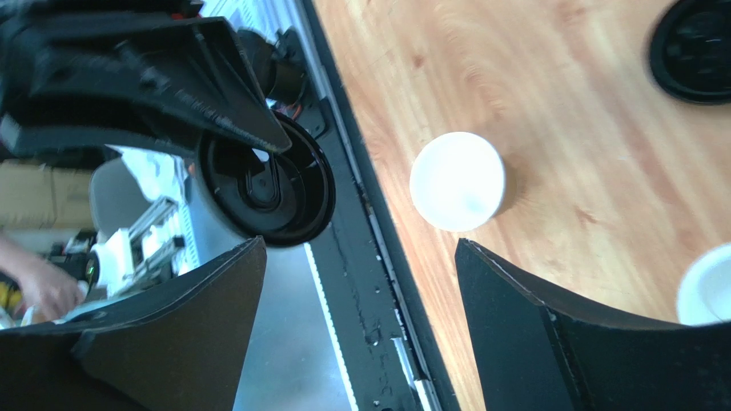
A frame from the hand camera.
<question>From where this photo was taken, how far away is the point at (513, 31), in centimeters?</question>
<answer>38.7 cm</answer>
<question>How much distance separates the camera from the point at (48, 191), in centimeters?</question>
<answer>308.3 cm</answer>
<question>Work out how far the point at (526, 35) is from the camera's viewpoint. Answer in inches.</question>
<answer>14.9 in</answer>
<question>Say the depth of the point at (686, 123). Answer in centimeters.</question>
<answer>29.9 cm</answer>
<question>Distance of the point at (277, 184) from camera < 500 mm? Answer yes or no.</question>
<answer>yes</answer>
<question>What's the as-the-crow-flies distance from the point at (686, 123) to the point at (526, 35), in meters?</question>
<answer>0.165 m</answer>
